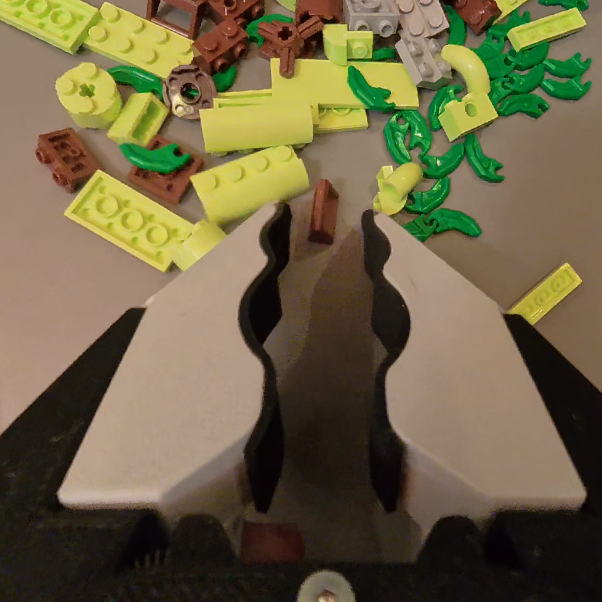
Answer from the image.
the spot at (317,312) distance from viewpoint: 14.9 centimeters
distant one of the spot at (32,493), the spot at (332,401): the spot at (332,401)
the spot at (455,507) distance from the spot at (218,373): 4.1 centimeters
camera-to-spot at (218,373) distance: 8.4 centimeters
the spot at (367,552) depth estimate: 14.1 centimeters
